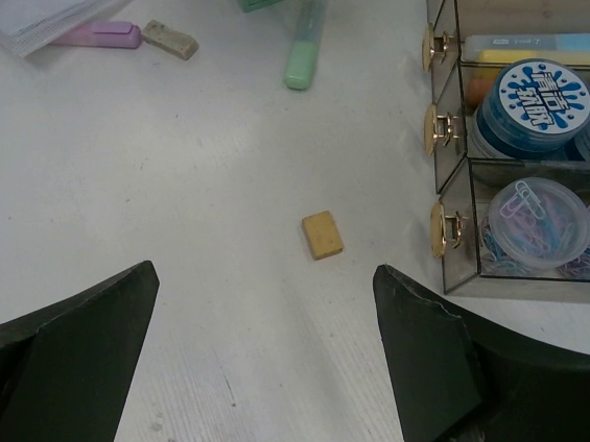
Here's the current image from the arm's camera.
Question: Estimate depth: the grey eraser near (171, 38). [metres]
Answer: The grey eraser near (171, 38) is at a depth of 0.388 m.

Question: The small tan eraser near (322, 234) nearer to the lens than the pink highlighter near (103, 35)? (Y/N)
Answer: Y

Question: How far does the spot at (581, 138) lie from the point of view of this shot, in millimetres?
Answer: The range from the camera to the spot at (581, 138) is 286 mm.

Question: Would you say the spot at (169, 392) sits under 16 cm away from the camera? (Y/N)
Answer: N

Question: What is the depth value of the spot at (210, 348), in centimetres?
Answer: The distance from the camera to the spot at (210, 348) is 29.2 cm.

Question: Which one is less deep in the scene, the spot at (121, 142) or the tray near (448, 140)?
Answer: The spot at (121, 142) and the tray near (448, 140) differ in depth, and the closer of them is the tray near (448, 140).

